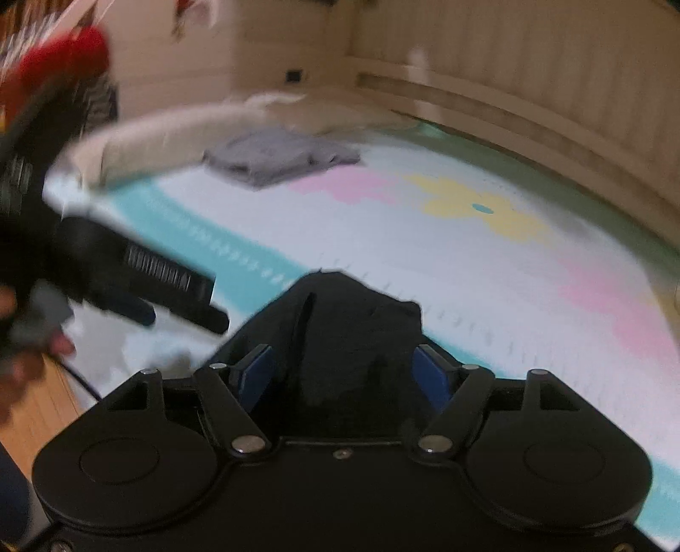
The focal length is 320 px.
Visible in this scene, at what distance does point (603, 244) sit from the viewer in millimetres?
658

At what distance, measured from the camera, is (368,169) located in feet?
2.307

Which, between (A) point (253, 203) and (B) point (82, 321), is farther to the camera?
(A) point (253, 203)

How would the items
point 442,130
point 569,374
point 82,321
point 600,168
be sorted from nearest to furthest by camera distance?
point 82,321
point 569,374
point 600,168
point 442,130

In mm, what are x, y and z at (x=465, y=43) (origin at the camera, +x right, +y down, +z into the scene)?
(448, -906, 890)

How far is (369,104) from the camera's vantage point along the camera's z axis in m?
1.079

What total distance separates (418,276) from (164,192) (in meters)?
0.447

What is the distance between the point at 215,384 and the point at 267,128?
2.504 ft

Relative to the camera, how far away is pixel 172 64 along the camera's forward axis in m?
0.649

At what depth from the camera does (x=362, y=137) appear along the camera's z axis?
0.908 meters

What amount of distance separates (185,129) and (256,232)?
0.347m

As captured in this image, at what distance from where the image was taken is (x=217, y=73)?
0.783m

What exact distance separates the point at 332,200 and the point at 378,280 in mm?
220

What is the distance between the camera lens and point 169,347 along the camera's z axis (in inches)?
9.96

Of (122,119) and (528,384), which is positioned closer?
(528,384)

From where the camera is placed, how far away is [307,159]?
61.0 centimetres

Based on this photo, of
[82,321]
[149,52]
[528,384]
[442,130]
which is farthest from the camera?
[442,130]

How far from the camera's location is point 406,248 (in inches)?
18.15

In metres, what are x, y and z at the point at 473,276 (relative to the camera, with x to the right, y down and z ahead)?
(0.181, -0.008, 0.433)

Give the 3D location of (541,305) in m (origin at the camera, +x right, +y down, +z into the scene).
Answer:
(0.285, 0.035, 0.404)

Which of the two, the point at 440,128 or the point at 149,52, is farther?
the point at 440,128

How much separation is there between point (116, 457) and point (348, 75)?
4.856 ft

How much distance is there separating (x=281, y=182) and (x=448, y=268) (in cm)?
34.5
